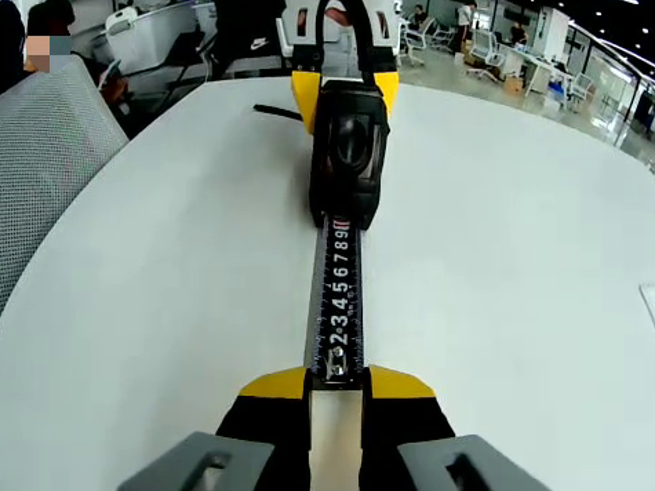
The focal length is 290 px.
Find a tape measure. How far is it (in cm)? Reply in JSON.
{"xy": [338, 348], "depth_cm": 12.5}
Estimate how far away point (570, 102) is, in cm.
329.1
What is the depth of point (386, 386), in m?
0.09
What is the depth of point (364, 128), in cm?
18.2
